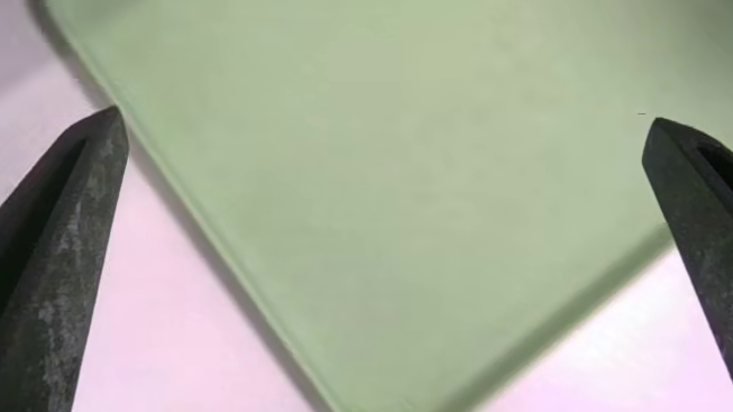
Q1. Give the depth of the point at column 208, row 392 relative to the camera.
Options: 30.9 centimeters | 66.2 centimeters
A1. 30.9 centimeters

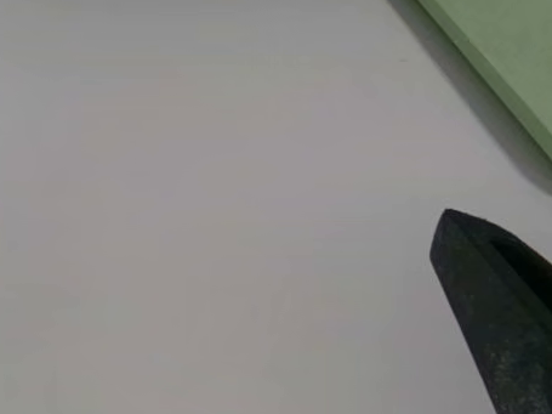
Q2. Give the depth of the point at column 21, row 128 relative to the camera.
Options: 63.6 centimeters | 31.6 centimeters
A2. 31.6 centimeters

